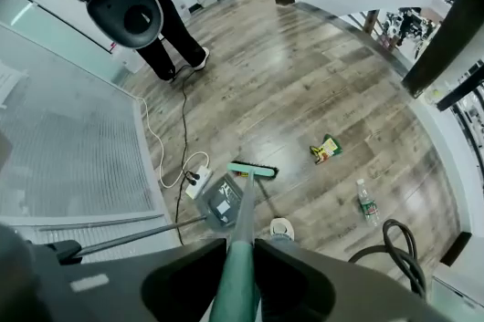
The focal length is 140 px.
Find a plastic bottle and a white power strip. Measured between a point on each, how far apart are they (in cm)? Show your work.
Plastic bottle: pixel (367, 203), depth: about 51.6 cm
White power strip: pixel (193, 191), depth: about 84.8 cm
Offset in the image plane: about 90.6 cm
Depth offset = 84.8 - 51.6 = 33.2 cm
Total distance = sqrt(offset in the image plane^2 + depth offset^2) = sqrt(90.6^2 + 33.2^2) = 96.5 cm
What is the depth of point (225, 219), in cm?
79.3
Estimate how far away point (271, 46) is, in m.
0.85
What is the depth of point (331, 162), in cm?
64.9
